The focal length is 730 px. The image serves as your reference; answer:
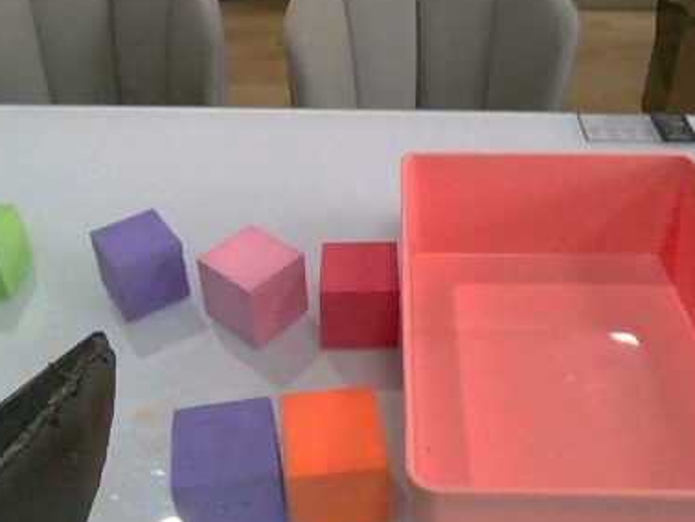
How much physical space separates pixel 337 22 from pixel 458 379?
716 millimetres

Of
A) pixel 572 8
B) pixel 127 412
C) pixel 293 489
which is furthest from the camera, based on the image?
pixel 572 8

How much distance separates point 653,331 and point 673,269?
2.97 inches

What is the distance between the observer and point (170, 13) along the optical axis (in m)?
1.127

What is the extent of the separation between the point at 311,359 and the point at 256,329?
0.160 feet

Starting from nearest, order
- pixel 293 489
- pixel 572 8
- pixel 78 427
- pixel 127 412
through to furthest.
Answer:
pixel 78 427 → pixel 293 489 → pixel 127 412 → pixel 572 8

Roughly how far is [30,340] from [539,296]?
0.422 meters

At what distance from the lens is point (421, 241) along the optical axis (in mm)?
669

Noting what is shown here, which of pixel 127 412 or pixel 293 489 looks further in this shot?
pixel 127 412

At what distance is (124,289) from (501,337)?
0.303 meters

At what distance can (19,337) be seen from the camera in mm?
604

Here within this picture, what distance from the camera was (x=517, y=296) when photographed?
0.627 m

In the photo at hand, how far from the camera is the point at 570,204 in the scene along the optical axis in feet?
2.085

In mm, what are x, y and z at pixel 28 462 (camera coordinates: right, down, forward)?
(-34, 21, 79)

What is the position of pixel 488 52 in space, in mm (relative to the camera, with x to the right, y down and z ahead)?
(226, -336, 1150)

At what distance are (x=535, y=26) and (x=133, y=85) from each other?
667 mm

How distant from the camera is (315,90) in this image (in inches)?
42.26

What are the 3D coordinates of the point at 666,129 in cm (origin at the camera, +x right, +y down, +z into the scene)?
(38.5, -15.9, 86.6)

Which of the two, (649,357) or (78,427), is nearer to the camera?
(78,427)

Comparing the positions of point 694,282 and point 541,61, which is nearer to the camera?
point 694,282

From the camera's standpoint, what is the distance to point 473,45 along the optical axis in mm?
1144

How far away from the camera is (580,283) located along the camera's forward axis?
639 mm

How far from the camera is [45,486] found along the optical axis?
0.273ft
